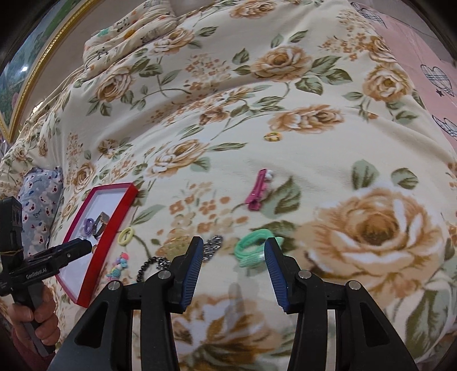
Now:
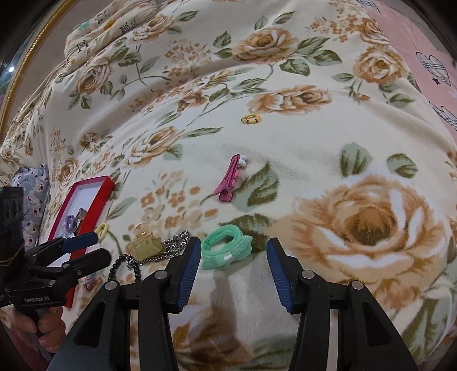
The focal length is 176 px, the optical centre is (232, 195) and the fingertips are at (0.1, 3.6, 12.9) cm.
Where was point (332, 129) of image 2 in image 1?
[344, 148]
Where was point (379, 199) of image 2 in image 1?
[384, 207]
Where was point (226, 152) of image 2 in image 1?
[252, 166]
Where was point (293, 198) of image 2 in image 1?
[313, 208]
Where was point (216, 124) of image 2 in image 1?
[240, 140]
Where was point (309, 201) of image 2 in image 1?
[327, 210]
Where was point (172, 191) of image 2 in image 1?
[202, 200]
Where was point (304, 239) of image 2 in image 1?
[324, 240]
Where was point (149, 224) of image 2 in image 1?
[181, 229]
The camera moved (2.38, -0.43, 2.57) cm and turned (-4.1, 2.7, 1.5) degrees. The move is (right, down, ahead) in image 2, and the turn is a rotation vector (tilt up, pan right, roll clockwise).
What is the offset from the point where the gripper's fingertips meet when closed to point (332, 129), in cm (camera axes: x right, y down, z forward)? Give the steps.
In image 1: (344, 148)
Lens distortion: too large to triangulate
Estimated depth ≈ 18.6 cm
Right of the camera ≈ 12.8 cm
Down from the camera ≈ -8.4 cm
Offset = (right, down, depth) − fingertips = (12.8, -8.4, 18.6) − (0.1, 3.6, 12.9) = (12.7, -12.0, 5.7) cm
Between the fingers? no
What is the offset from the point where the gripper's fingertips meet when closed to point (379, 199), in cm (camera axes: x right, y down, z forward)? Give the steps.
In image 1: (384, 207)
Lens distortion: too large to triangulate
Estimated depth ≈ 11.7 cm
Right of the camera ≈ 13.4 cm
Down from the camera ≈ 0.4 cm
Offset = (right, down, depth) − fingertips = (13.4, 0.4, 11.7) − (0.1, 3.6, 12.9) = (13.3, -3.2, -1.2) cm
Between the fingers? no
